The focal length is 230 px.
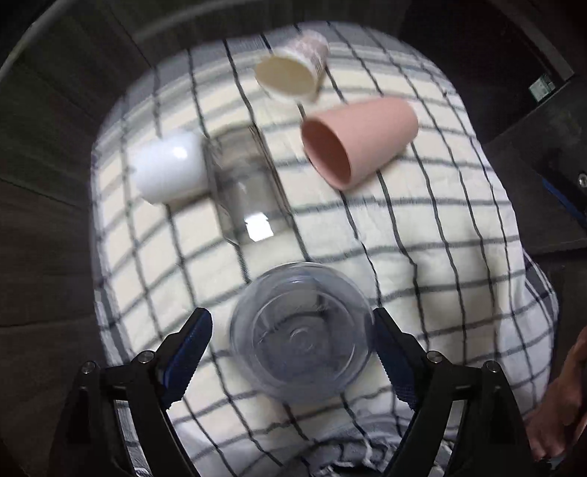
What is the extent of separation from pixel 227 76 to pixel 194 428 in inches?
18.07

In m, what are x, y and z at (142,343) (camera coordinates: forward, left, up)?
(0.200, 0.173, -0.118)

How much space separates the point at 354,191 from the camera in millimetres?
225

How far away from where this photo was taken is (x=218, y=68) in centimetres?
25.6

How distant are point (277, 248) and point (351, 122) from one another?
0.430 feet

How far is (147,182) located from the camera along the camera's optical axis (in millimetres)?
168

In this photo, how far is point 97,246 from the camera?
0.715ft

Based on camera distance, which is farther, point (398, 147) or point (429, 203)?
point (429, 203)

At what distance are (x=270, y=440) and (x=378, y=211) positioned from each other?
0.280 m

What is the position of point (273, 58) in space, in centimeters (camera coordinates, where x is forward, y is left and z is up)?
(18.2, 2.0, 18.8)

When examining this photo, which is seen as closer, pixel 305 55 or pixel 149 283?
pixel 305 55

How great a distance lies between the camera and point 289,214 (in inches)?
8.73

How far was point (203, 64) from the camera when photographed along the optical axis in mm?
259

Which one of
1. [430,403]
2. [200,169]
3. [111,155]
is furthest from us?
[111,155]

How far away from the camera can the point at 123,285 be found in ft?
0.690

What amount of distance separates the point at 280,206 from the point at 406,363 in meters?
0.182

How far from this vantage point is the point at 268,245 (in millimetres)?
217

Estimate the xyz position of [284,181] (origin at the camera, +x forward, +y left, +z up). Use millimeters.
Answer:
(227, 9, 58)

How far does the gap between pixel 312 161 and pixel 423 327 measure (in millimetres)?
211

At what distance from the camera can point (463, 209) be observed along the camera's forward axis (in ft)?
0.725

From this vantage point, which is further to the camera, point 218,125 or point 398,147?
point 218,125

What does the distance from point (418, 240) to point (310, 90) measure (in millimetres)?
201

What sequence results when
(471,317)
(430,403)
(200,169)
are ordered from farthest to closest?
(471,317), (200,169), (430,403)
